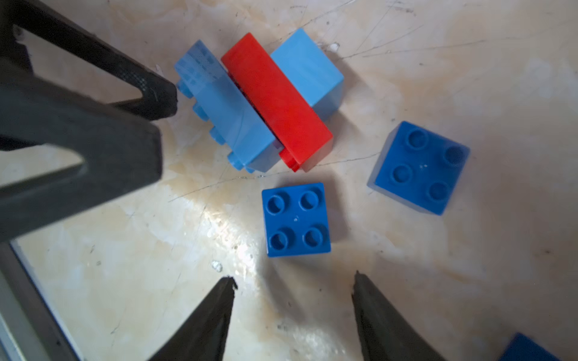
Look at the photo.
**Question:** The gripper should point straight at the long red plastic brick at (290, 117). How far must it move in each in-plane direction?
1) left: 0.1 centimetres; up: 7.0 centimetres
2) left: 0.1 centimetres; down: 7.0 centimetres
**Answer:** 1)

**Question:** What's the approach-axis offset to the long red plastic brick at (290, 117) from the fingertips?
1) 3.2 centimetres
2) 1.9 centimetres
3) 5.2 centimetres
**Answer:** 1)

**Question:** What left-right and up-down translation of the end effector aligns it with the long light-blue studded plastic brick at (239, 129), leaving depth alone?
1) left: 2.5 centimetres; up: 6.4 centimetres
2) right: 2.5 centimetres; down: 6.4 centimetres
3) left: 2.5 centimetres; down: 6.4 centimetres
4) right: 2.5 centimetres; up: 6.4 centimetres
**Answer:** 1)

**Question:** How do I reposition the tool tip sideways and up or down so it's aimed at the small dark-blue square studded brick at (293, 206)?
1) right: 0.1 centimetres; down: 3.1 centimetres
2) right: 0.1 centimetres; up: 3.1 centimetres
**Answer:** 2)

**Question:** Along the gripper's axis, how far is the long light-blue studded plastic brick at (239, 129) ahead of the jaws?
1) 5.7 centimetres
2) 10.2 centimetres
3) 3.2 centimetres
**Answer:** 3)

